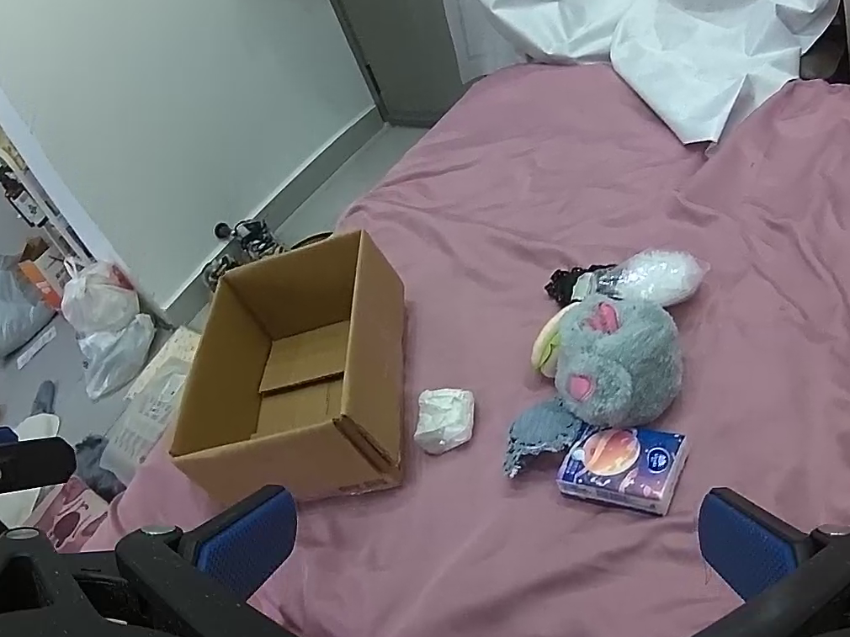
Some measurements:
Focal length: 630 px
If the white wad and the grey plush toy got mixed up and traded places, where would the white wad sit relative to the grey plush toy afterward, left or right?
Right
Should a gripper that must stay clear of the white wad avoid moving right from the grey plush toy, as seen by the camera?
No
